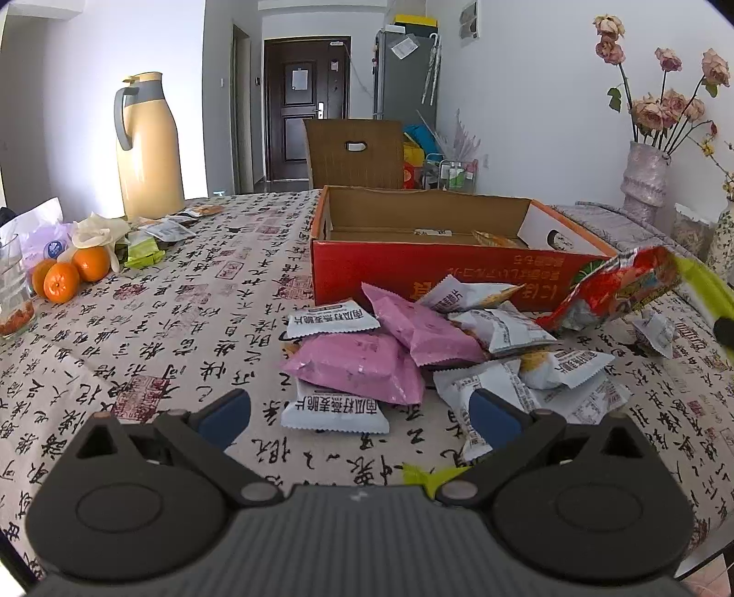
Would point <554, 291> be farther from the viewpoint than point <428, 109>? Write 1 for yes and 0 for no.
0
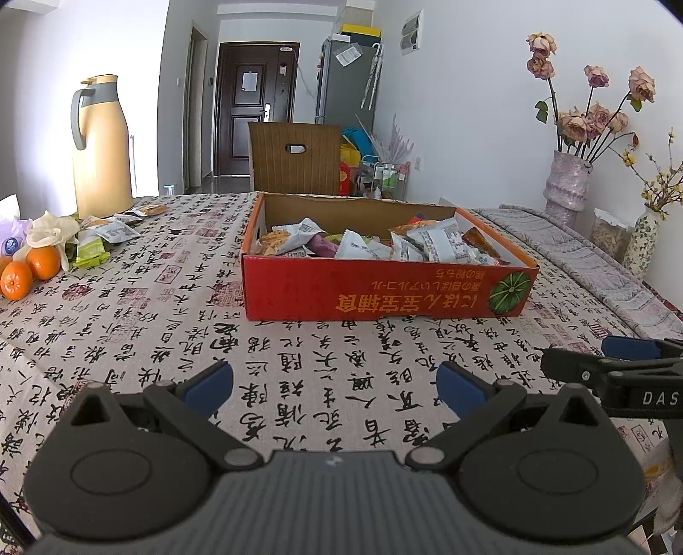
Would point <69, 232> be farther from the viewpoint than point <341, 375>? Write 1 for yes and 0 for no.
1
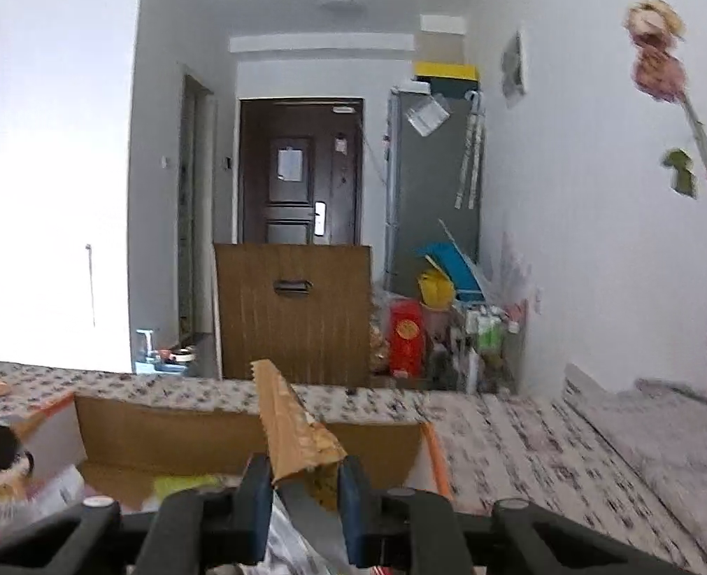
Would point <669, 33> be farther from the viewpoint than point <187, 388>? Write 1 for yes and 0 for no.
0
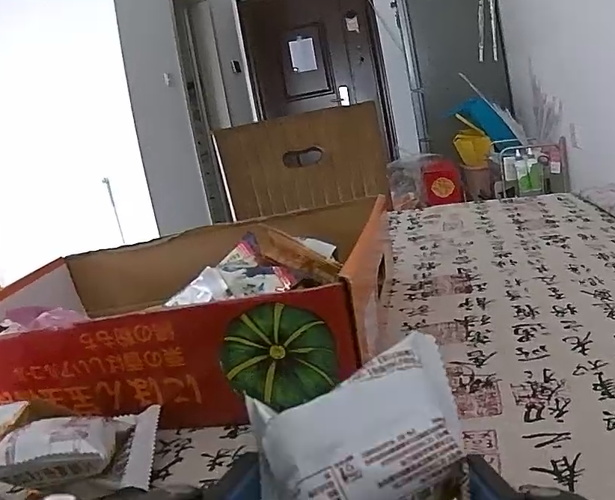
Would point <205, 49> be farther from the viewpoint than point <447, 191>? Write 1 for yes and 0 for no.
1
